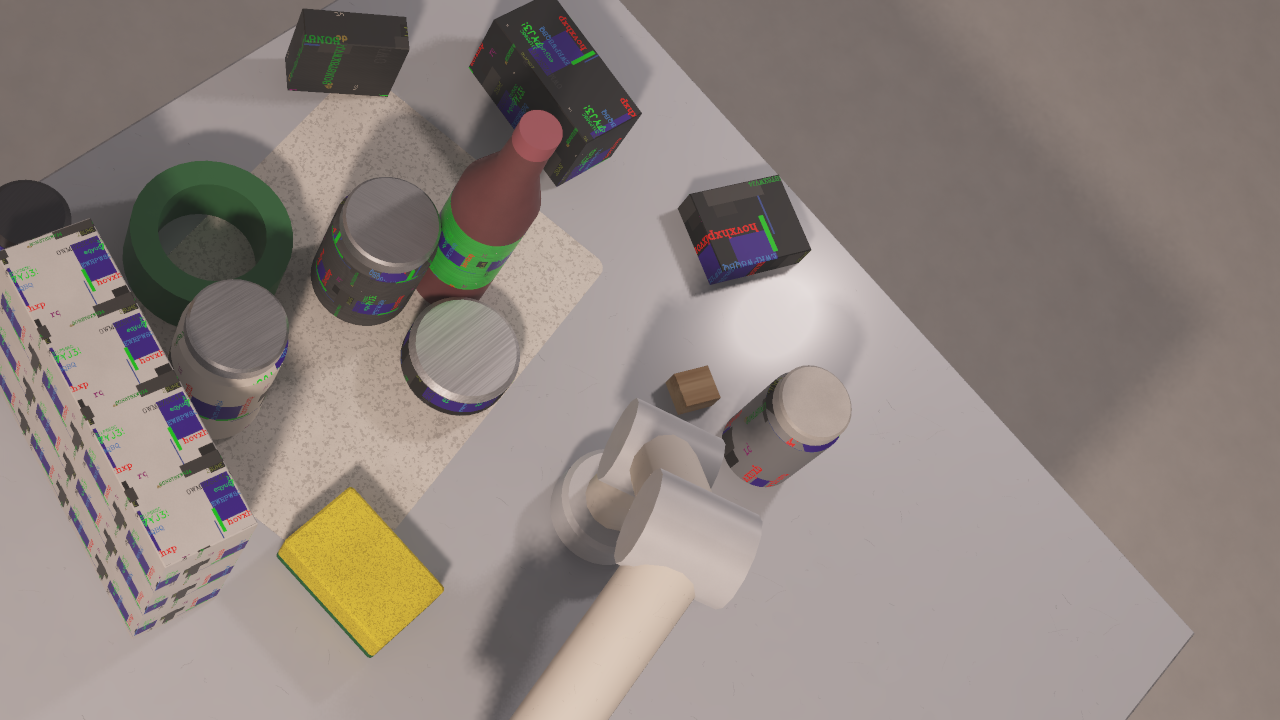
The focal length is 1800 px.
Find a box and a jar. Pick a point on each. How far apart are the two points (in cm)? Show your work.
Box: pixel (346, 52), depth ~ 135.2 cm
Jar: pixel (376, 251), depth ~ 124.9 cm
Gap across the image ~ 16.0 cm
Depth gap = 135.2 - 124.9 = 10.3 cm
Straight-line distance = sqrt(gap across the image**2 + depth gap**2) = sqrt(16.0**2 + 10.3**2) = 19.0 cm
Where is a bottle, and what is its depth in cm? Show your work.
Pixel: (491, 211)
Opposite edges: (454, 187), (526, 230)
Apparent span = sqrt((526 - 454)**2 + (230 - 187)**2) = 84 px
Physical span ~ 5.8 cm
Depth = focal length * physical span / apparent span = 1800 * 5.8 / 84 = 124.3 cm
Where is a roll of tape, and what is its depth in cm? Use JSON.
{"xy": [206, 197], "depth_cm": 130.4}
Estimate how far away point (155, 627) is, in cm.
119.9
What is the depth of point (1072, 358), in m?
2.792
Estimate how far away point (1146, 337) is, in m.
2.862
